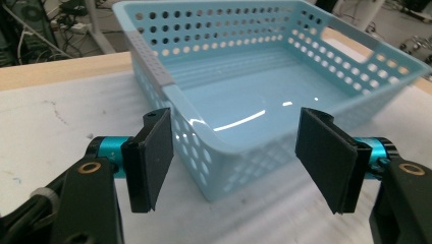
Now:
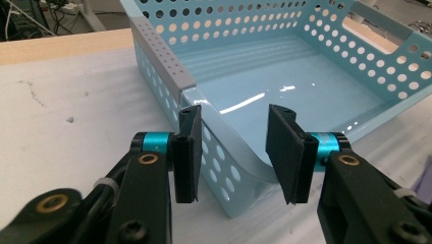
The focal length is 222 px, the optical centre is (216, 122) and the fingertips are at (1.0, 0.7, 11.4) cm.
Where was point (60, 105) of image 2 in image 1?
[81, 122]
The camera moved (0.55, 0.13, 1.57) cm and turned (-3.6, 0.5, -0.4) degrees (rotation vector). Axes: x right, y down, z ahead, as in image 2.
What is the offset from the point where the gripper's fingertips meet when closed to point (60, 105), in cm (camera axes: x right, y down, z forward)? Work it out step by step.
Same point in image 1: (81, 122)
Lens distortion: small
Without the rotation = (81, 122) rotated by (3.6, -0.5, 0.4) degrees = (78, 107)
Parallax in x = 78 - 60 = 18 px
Pixels from centre = 78 - 216 = -138 px
Depth = (focal length × move right - pixels from centre × move ahead) / parallax = (222 × 0.55 - (-138) × 1.57) / 18 = (122.1 - (-216.66)) / 18 = 338.76 / 18 = 18.8 cm
Right of the camera = (x - centre x) × depth / focal length = (60 - 216) × 18.8 / 222 = -13.2 cm
Down from the camera = (y - centre y) × depth / focal length = (105 - 122) × 18.8 / 222 = -1.4 cm
From the fingertips = (right, down, depth) - fingertips = (-13.2, -1.4, 18.8) - (1.0, 0.7, 11.4) = (-14.2, -2.1, 7.4) cm
If I closed now, would that point be between the fingertips? no
